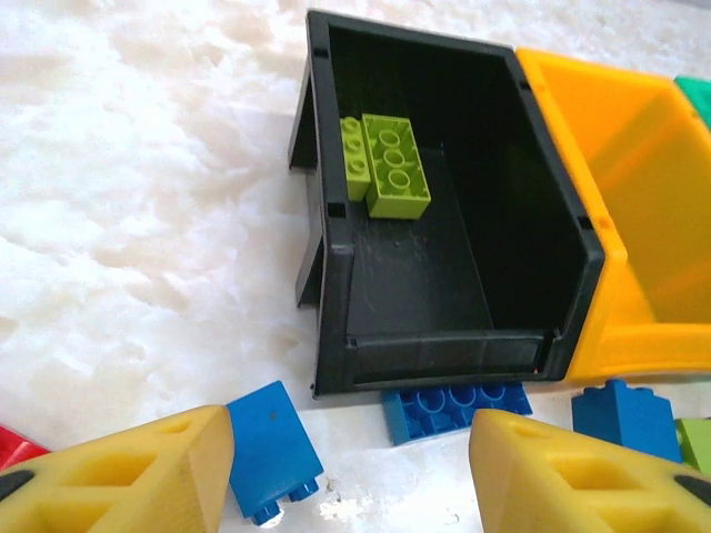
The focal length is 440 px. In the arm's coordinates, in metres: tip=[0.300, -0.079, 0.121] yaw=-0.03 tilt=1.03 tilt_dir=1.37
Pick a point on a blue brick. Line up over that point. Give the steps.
Blue brick: pixel (274, 465)
Spot straight below the gripper: (293, 473)
Offset right in the image ≈ -0.006 m
Offset up in the image ≈ 0.002 m
Image right, in the arm's axes = (cos(yaw), sin(yaw)) = (cos(-0.03), sin(-0.03)) = (1.000, -0.030)
Image up, in the arm's axes = (-sin(yaw), cos(yaw)) = (0.030, 1.000)
Move = offset right · image right + offset up · image up = -0.006 · (1.000, -0.030) + 0.002 · (0.030, 1.000) = (-0.006, 0.002) m
Target = tip + move = (0.300, -0.079) + (-0.006, 0.002) = (0.294, -0.077) m
Length of the move = √((-0.006)² + 0.002²) = 0.006 m
Lined up already (within 0.02 m)? 0.006 < 0.02, so yes
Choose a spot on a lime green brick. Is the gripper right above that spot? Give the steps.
Lime green brick: pixel (398, 193)
Spot straight below the gripper: (293, 473)
Offset right in the image ≈ 0.050 m
Offset up in the image ≈ 0.148 m
Image right, in the arm's axes = (cos(yaw), sin(yaw)) = (cos(-0.03), sin(-0.03)) = (1.000, -0.030)
Image up, in the arm's axes = (-sin(yaw), cos(yaw)) = (0.030, 1.000)
Move = offset right · image right + offset up · image up = 0.050 · (1.000, -0.030) + 0.148 · (0.030, 1.000) = (0.054, 0.146) m
Target = tip + move = (0.300, -0.079) + (0.054, 0.146) = (0.354, 0.067) m
Length of the move = √(0.054² + 0.146²) = 0.156 m
Lined up (within 0.02 m)? 0.156 ≥ 0.02, so no
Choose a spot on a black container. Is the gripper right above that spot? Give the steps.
Black container: pixel (470, 293)
Spot straight below the gripper: (293, 473)
Offset right in the image ≈ 0.100 m
Offset up in the image ≈ 0.102 m
Image right, in the arm's axes = (cos(yaw), sin(yaw)) = (cos(-0.03), sin(-0.03)) = (1.000, -0.030)
Image up, in the arm's axes = (-sin(yaw), cos(yaw)) = (0.030, 1.000)
Move = offset right · image right + offset up · image up = 0.100 · (1.000, -0.030) + 0.102 · (0.030, 1.000) = (0.103, 0.099) m
Target = tip + move = (0.300, -0.079) + (0.103, 0.099) = (0.403, 0.020) m
Length of the move = √(0.103² + 0.099²) = 0.143 m
Lined up (within 0.02 m)? 0.143 ≥ 0.02, so no
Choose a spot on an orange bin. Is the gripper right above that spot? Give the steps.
Orange bin: pixel (633, 141)
Spot straight below the gripper: (293, 473)
Offset right in the image ≈ 0.216 m
Offset up in the image ≈ 0.214 m
Image right, in the arm's axes = (cos(yaw), sin(yaw)) = (cos(-0.03), sin(-0.03)) = (1.000, -0.030)
Image up, in the arm's axes = (-sin(yaw), cos(yaw)) = (0.030, 1.000)
Move = offset right · image right + offset up · image up = 0.216 · (1.000, -0.030) + 0.214 · (0.030, 1.000) = (0.222, 0.208) m
Target = tip + move = (0.300, -0.079) + (0.222, 0.208) = (0.522, 0.129) m
Length of the move = √(0.222² + 0.208²) = 0.304 m
Lined up (within 0.02 m)? 0.304 ≥ 0.02, so no
